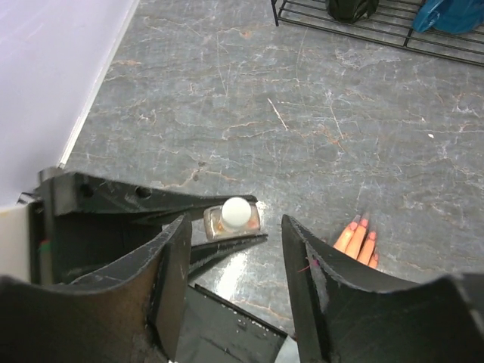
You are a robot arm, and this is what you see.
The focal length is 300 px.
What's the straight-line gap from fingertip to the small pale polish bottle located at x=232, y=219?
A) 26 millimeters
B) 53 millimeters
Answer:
A
